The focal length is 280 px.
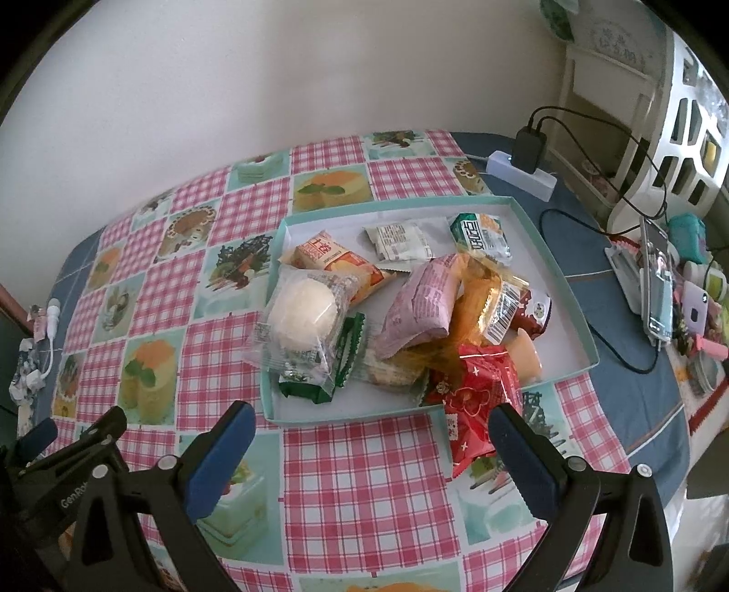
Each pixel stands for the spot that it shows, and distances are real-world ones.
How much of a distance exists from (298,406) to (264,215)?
280 mm

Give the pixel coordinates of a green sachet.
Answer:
[319, 378]

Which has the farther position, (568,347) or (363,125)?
(363,125)

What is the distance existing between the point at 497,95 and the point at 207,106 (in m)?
0.577

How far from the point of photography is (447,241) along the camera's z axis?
309 millimetres

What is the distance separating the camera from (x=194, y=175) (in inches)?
18.19

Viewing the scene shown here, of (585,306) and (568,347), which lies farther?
(585,306)

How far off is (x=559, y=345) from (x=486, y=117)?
50.2 centimetres

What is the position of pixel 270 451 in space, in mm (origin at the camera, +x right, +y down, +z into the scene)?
(-83, 111, 209)

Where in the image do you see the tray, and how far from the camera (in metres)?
[553,285], 0.258 metres

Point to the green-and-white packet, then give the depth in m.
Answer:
[483,237], 0.273 m

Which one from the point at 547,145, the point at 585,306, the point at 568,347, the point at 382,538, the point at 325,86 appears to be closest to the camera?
the point at 382,538

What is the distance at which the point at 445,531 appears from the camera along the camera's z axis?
0.153 meters

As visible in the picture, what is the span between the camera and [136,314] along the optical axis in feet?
0.996

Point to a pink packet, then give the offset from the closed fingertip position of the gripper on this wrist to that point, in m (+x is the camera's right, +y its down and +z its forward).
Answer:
(424, 305), offset (0.037, -0.046, 0.058)

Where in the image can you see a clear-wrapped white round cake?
[301,314]

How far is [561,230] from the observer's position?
315 mm

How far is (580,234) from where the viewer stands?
12.23 inches

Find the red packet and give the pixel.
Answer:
[479, 396]

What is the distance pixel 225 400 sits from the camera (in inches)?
9.34

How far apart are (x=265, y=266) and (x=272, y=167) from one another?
0.756ft

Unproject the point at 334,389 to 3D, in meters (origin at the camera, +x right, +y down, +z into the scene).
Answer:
(-0.028, 0.057, 0.228)

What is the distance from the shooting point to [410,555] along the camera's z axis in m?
0.144
